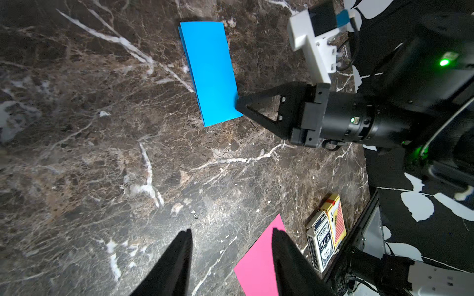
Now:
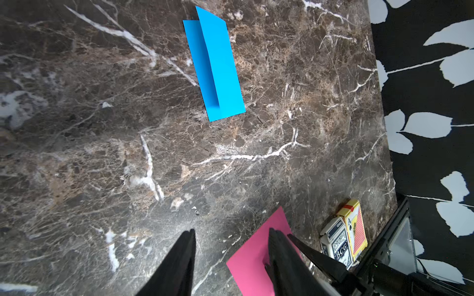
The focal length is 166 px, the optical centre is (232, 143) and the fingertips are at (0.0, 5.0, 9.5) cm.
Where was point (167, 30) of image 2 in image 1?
[164, 36]
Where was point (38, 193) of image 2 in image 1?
[34, 208]
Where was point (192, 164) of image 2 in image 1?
[190, 170]
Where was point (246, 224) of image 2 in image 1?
[241, 224]
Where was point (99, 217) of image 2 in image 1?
[99, 228]
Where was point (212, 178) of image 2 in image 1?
[209, 182]
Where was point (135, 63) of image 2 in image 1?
[132, 70]
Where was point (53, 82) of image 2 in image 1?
[47, 91]
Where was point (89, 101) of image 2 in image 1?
[86, 110]
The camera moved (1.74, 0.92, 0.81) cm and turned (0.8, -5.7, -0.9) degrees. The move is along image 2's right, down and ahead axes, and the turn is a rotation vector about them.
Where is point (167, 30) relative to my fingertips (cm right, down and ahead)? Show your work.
In image 1: (164, 36)
Lens distortion: small
Without the rotation = (164, 36) rotated by (-0.8, 5.7, 0.9) degrees = (185, 42)
Disparity in x = 185 - 167 = 18 px
Pixels from centre = 185 - 232 = -47 px
Depth = (focal length × move right - pixels from centre × move ahead) / disparity = (166 × 1.74 - (-47) × 0.81) / 18 = (288.84 - (-38.07)) / 18 = 326.91 / 18 = 18.2 cm
Right of the camera ≈ -7.1 cm
Down from the camera ≈ -11.7 cm
From the fingertips = (right, down, depth) - fingertips = (-7.1, -11.7, 18.2) - (0.0, 5.0, 9.5) = (-7.1, -16.7, 8.7) cm
Between the fingers? no
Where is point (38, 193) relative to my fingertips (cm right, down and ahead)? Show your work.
In image 1: (34, 208)
Lens distortion: small
Without the rotation = (34, 208) rotated by (-0.8, 5.7, 0.9) degrees = (68, 201)
Disparity in x = 68 - 38 = 30 px
Pixels from centre = 68 - 232 = -164 px
Depth = (focal length × move right - pixels from centre × move ahead) / disparity = (166 × 1.74 - (-164) × 0.81) / 30 = (288.84 - (-132.84)) / 30 = 421.68 / 30 = 14.1 cm
Right of the camera ≈ -16.5 cm
Down from the camera ≈ 4.0 cm
From the fingertips = (right, down, depth) - fingertips = (-16.5, 4.0, 14.1) - (0.0, 5.0, 9.5) = (-16.5, -1.0, 4.6) cm
Between the fingers? no
